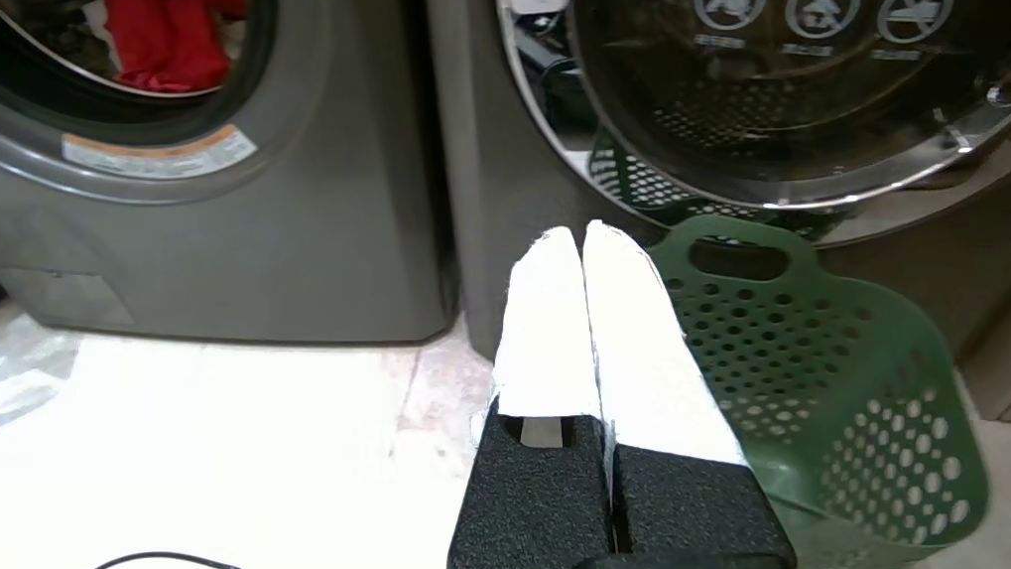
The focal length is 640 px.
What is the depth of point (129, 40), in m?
0.833
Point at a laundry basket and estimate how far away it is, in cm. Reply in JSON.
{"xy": [822, 355], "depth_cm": 71.2}
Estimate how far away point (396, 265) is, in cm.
83.0
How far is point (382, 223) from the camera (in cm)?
77.8
